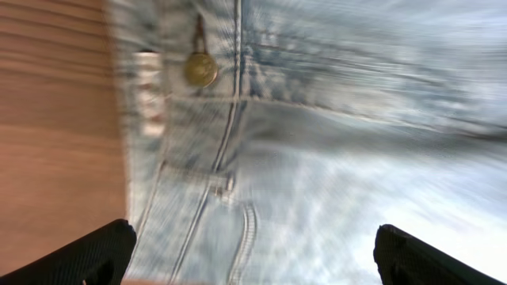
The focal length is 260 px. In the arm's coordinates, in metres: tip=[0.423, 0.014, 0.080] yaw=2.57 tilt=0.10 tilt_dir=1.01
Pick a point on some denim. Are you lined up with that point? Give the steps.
Denim: at (337, 141)
Going straight down, the gripper lands at: (253, 125)
Offset right in the picture ≈ 0.057 m
Offset up in the picture ≈ -0.012 m
Picture right, in the arm's axes = (cos(yaw), sin(yaw)) = (cos(2.57), sin(2.57)) = (-0.841, 0.541)
Picture up, in the arm's axes = (-sin(yaw), cos(yaw)) = (-0.541, -0.841)
Move = offset right × picture right + offset up × picture up = 0.057 × (-0.841, 0.541) + (-0.012) × (-0.541, -0.841) = (-0.041, 0.041) m
Target = tip + move = (0.423, 0.014) + (-0.041, 0.041) = (0.382, 0.055) m
Distance to move = √((-0.041)² + 0.041²) = 0.058 m
Lined up (within 0.02 m)? 0.058 ≥ 0.02, so no
